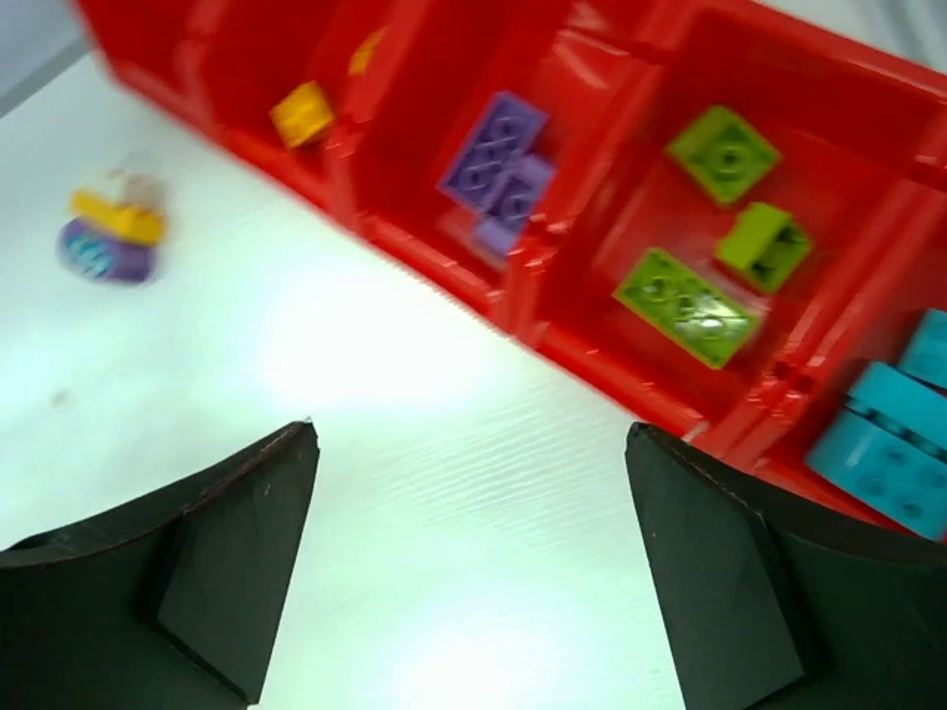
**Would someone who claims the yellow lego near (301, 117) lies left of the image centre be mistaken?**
no

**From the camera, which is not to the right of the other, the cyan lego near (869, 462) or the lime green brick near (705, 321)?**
the lime green brick

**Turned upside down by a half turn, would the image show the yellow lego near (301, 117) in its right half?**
yes

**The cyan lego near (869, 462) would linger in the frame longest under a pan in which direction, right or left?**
right

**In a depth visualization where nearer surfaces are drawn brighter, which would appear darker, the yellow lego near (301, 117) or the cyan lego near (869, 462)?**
the yellow lego

